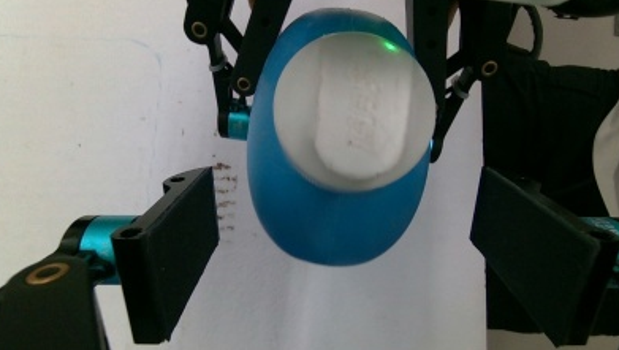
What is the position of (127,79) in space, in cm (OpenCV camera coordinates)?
(-16.8, -8.7, 31.8)

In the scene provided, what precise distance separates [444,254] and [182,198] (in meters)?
0.267

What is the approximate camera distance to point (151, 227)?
0.231 ft

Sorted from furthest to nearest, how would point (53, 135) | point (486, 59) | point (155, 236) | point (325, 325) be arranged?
point (53, 135), point (325, 325), point (486, 59), point (155, 236)

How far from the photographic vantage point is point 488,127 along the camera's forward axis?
43.7 centimetres

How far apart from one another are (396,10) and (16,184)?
1.245 feet

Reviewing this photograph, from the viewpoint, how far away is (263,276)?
29.5 centimetres

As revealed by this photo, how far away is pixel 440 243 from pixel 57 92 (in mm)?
371

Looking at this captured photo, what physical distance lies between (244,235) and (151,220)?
231 millimetres

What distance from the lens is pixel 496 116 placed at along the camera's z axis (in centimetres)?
43.3

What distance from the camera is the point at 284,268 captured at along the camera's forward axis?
29.6 cm

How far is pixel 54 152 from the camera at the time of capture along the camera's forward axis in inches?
12.17

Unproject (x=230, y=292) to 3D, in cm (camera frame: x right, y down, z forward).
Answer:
(-6.8, 10.0, 29.3)

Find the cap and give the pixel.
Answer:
(355, 119)

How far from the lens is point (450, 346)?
11.30 inches

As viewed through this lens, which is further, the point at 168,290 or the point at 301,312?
the point at 301,312

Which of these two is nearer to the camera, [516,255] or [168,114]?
[516,255]

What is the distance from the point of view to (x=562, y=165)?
0.409 m
